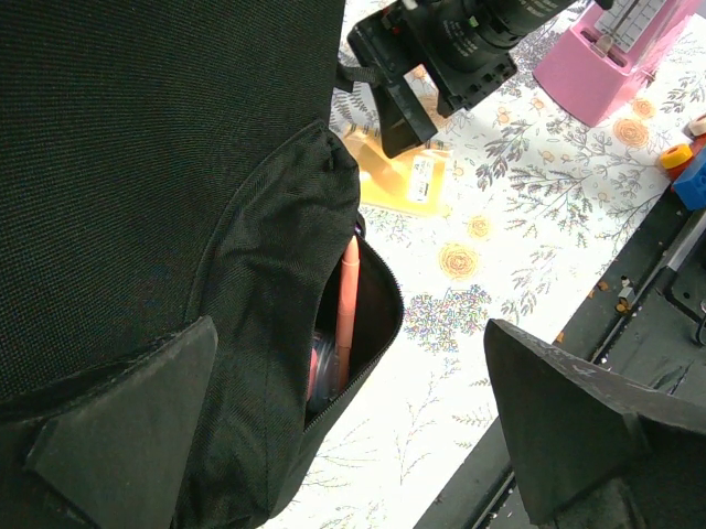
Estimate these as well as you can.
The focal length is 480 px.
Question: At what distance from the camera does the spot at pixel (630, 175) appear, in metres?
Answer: 0.494 m

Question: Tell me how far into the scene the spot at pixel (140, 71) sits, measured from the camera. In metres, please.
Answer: 0.139 m

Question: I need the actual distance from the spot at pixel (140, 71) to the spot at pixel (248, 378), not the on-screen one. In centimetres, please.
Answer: 13.8 cm

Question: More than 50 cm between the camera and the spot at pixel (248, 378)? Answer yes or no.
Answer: no

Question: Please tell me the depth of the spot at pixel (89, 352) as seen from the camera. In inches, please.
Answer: 6.2 in

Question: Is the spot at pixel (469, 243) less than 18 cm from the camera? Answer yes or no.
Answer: no

